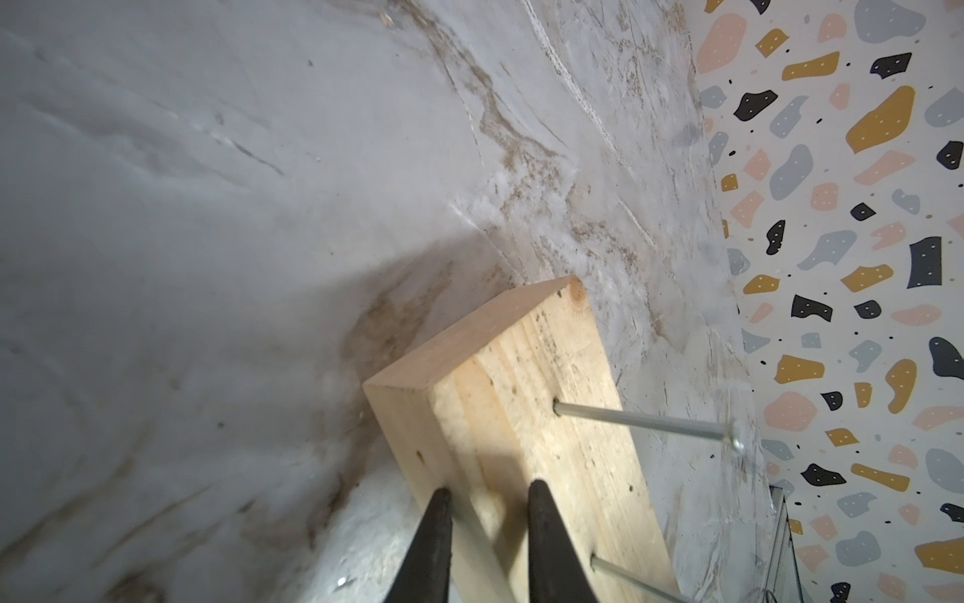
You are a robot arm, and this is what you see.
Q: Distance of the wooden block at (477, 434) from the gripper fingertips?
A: roughly 1.0 in
